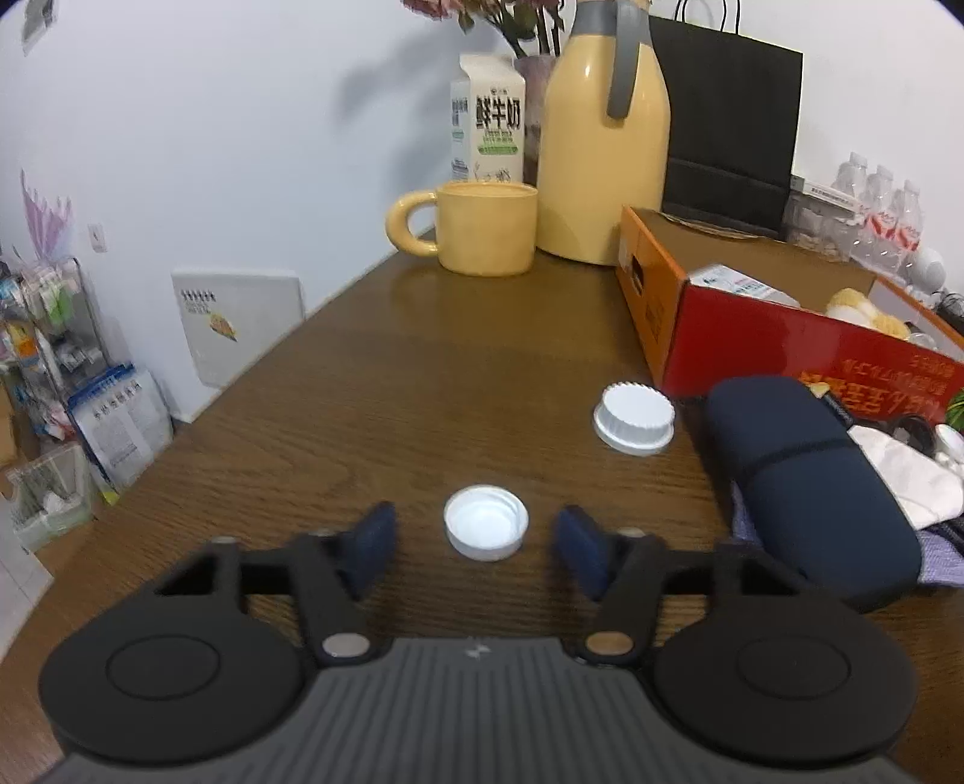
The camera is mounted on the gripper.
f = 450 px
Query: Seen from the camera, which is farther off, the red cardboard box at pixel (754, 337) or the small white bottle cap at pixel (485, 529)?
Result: the red cardboard box
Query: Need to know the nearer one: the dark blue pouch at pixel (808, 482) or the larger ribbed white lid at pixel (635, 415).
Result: the dark blue pouch
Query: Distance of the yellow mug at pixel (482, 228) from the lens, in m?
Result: about 0.373 m
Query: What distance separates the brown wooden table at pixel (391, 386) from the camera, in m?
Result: about 0.250 m
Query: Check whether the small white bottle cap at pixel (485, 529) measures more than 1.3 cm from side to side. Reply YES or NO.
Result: YES
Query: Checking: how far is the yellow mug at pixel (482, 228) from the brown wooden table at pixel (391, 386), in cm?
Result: about 19.6 cm
